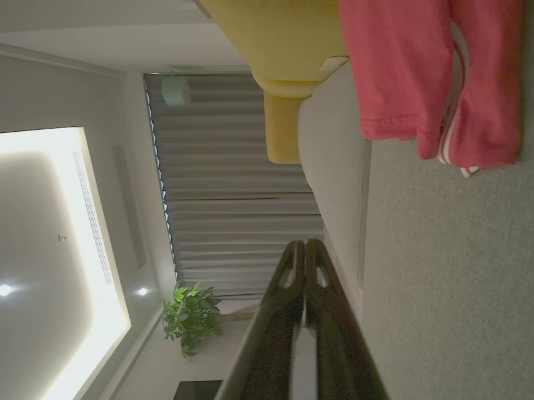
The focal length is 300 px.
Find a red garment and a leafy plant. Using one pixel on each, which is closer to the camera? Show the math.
Red garment: at (398, 12), depth ≈ 17.3 cm
Leafy plant: at (191, 310), depth ≈ 346.2 cm
Depths: 17.3 < 346.2
Closer to the camera: red garment
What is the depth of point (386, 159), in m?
0.33
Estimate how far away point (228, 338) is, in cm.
356.6
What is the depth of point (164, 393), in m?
2.81
